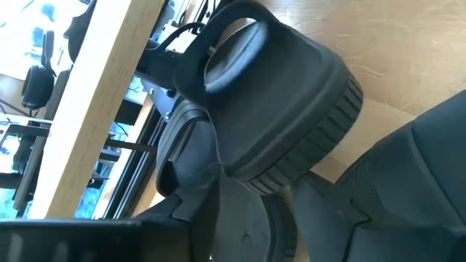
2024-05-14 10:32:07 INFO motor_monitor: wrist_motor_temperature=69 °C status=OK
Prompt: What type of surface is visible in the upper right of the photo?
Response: A brown, wood-like surface

Prompt: Tell me the end-effector-frame translation to the black slide @ (x=280, y=126).
Response: right by 0.7 cm, up by 2.7 cm, back by 1.3 cm

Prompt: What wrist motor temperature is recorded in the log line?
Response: 69 °C

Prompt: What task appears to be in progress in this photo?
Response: A gripper appears to be handling a black, slide-like item of footwear.

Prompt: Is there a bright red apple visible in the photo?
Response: No, there is no bright red apple visible.

